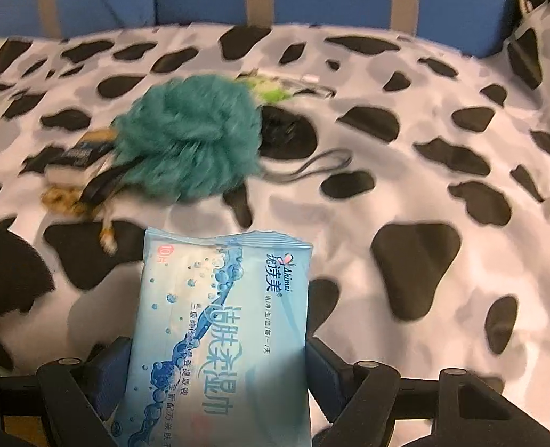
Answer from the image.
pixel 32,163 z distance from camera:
39 centimetres
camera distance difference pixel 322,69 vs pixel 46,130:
7 centimetres
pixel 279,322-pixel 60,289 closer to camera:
pixel 279,322
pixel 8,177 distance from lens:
38 centimetres
